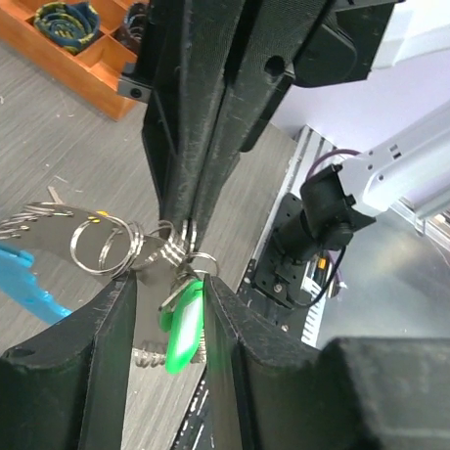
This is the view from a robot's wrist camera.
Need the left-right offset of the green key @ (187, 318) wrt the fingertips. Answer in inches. The lateral offset of the green key @ (187, 318) from the gripper fingertips is 0.3 inches to the right.
